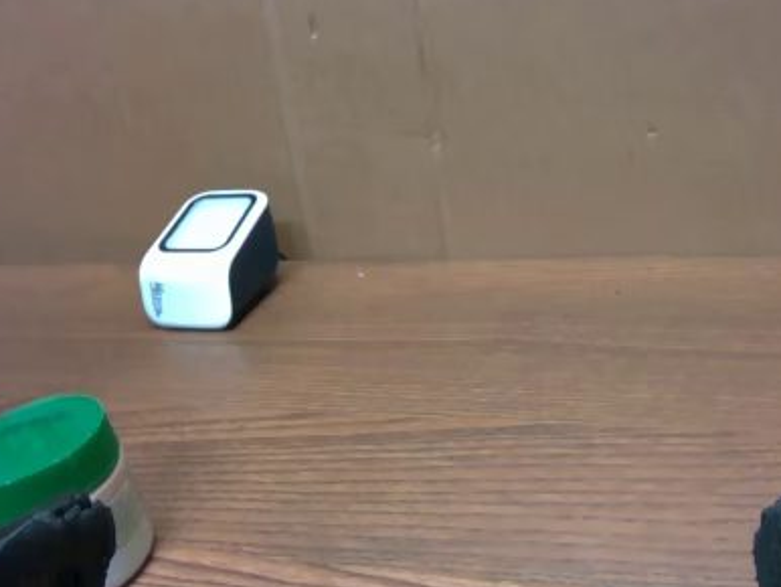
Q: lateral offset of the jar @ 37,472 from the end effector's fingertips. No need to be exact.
18 centimeters to the left
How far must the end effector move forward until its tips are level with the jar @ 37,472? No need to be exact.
15 centimeters
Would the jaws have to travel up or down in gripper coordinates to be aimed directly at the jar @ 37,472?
down
